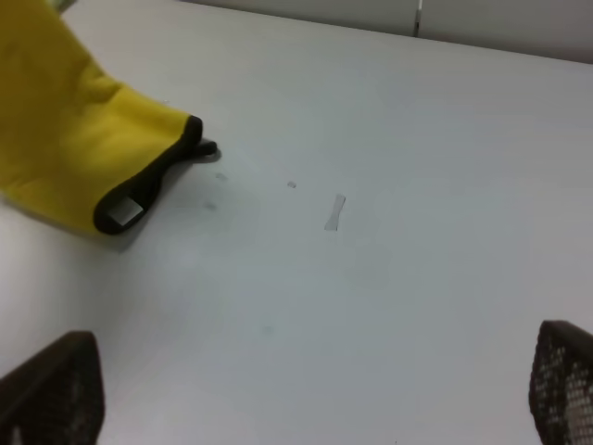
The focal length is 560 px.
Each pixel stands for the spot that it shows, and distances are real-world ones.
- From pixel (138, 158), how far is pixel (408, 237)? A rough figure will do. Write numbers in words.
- Twenty-four centimetres
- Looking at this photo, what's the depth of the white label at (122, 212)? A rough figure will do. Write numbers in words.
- Forty-seven centimetres
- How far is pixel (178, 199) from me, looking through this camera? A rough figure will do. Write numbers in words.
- Forty-nine centimetres
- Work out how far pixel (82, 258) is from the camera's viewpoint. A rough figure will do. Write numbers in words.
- Forty-five centimetres
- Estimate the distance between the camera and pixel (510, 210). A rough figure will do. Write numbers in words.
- Forty-seven centimetres
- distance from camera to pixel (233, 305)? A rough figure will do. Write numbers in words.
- Forty-two centimetres
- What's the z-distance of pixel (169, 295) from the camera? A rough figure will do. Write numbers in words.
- Forty-three centimetres
